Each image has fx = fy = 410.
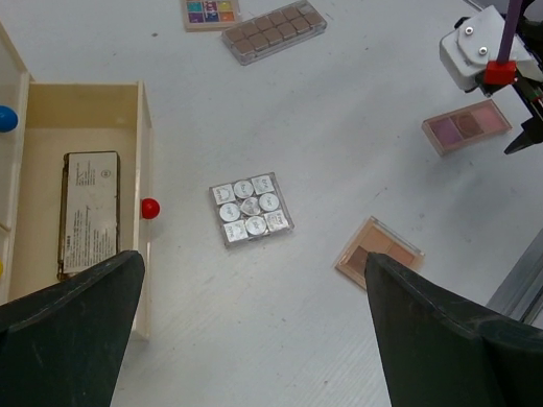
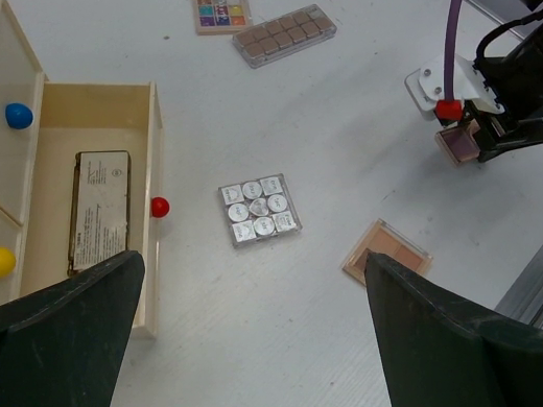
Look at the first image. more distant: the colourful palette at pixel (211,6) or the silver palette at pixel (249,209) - the colourful palette
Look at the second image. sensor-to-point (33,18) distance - 493 mm
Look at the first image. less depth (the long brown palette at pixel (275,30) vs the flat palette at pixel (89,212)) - the flat palette
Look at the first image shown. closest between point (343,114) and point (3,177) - point (3,177)
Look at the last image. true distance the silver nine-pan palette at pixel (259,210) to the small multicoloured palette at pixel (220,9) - 289 mm
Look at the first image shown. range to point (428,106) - 510 mm
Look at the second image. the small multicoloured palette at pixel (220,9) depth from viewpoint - 532 mm
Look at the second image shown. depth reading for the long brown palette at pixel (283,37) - 517 mm
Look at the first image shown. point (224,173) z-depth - 433 mm
